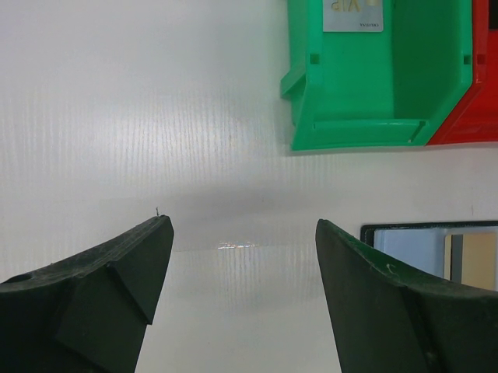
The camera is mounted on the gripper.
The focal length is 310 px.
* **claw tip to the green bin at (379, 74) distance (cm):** 21.6
